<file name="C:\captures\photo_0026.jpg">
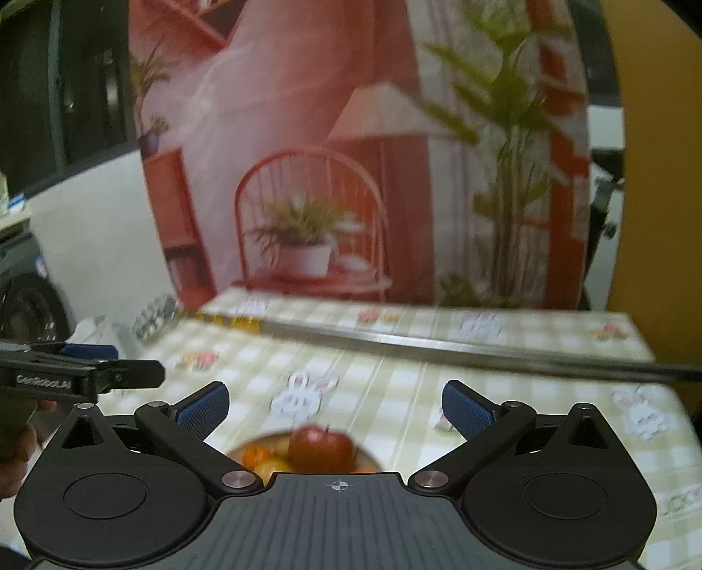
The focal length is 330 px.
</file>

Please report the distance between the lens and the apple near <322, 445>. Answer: About 28.5cm.
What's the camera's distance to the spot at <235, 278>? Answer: About 96.3cm.
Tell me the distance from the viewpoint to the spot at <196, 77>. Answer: About 68.2cm.
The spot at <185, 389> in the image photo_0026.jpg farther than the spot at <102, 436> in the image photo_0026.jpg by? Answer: About 41.1cm.
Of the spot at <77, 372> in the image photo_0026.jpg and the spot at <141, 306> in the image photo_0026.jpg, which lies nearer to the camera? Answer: The spot at <77, 372> in the image photo_0026.jpg.
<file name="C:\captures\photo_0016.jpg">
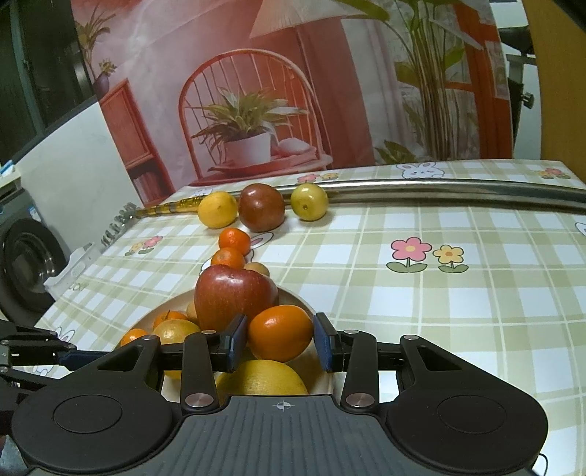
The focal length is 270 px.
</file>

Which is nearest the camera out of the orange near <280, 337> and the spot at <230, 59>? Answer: The orange near <280, 337>.
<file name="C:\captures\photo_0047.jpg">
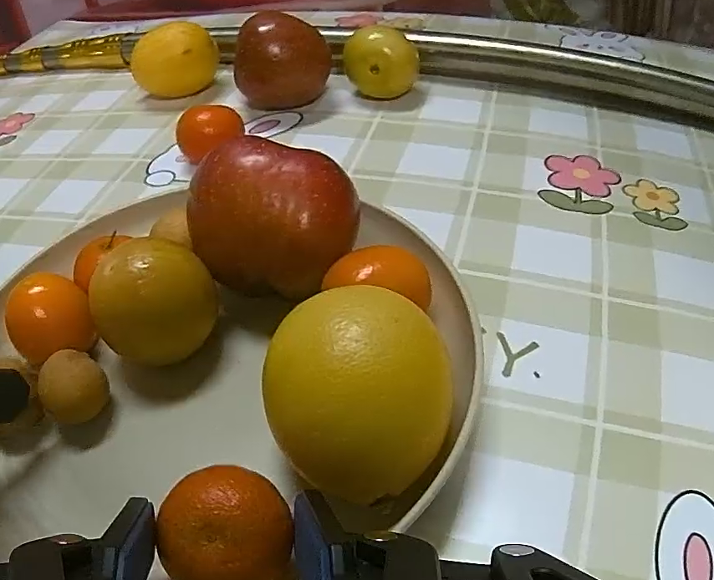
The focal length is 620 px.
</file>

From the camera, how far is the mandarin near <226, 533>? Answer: About 12.7cm.
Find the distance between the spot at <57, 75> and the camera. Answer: About 50.2cm.
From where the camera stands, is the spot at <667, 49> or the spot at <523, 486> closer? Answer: The spot at <523, 486>.
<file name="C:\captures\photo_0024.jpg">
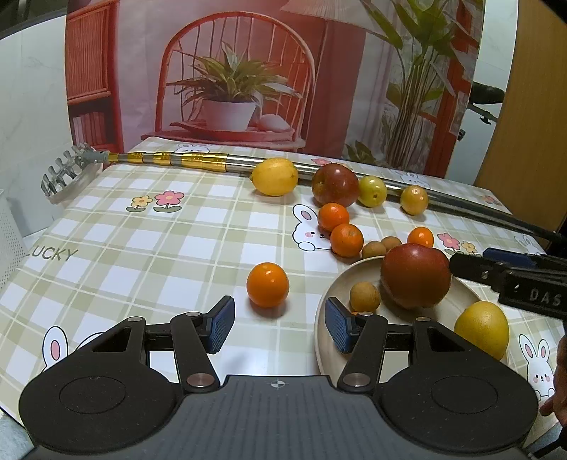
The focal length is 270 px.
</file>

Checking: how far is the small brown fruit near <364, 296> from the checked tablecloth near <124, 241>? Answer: About 25.5cm.
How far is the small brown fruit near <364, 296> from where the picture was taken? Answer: About 20.7cm.
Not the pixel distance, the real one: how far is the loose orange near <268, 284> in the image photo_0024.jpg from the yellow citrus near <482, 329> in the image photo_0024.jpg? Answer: About 18.6cm.
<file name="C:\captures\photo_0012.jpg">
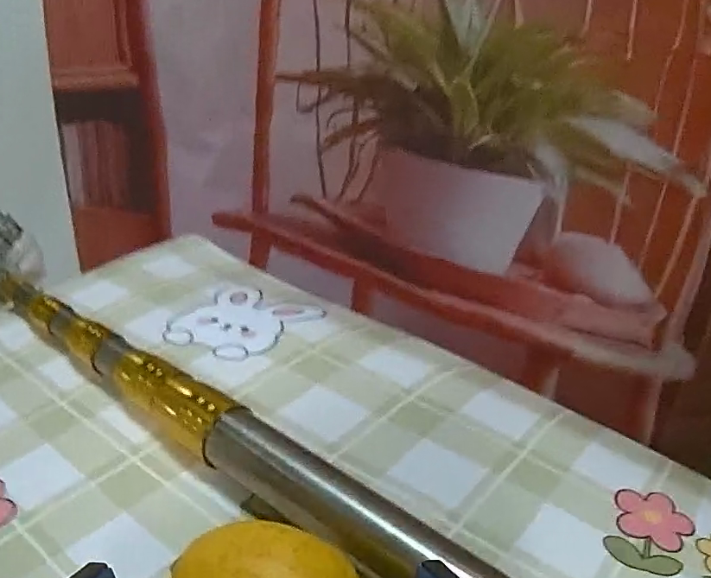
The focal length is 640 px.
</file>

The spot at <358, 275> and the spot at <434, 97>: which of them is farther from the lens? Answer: The spot at <358, 275>.
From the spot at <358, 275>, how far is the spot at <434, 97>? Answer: About 18.4cm.
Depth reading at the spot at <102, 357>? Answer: About 31.8cm.
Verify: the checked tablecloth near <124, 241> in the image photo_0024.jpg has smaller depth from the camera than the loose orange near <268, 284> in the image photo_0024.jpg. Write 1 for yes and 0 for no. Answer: 0
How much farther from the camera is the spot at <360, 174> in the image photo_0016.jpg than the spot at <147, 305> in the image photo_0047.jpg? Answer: 23.7cm.
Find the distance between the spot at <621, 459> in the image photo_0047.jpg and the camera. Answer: About 19.4cm.
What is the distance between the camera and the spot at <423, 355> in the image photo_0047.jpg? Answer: About 16.6cm.
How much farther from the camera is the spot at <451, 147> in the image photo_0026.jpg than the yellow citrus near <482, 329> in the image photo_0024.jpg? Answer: 46.3cm.
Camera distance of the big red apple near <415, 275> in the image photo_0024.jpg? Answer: About 20.0cm.
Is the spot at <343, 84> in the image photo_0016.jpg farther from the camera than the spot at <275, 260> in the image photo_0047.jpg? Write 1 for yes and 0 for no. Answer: 1
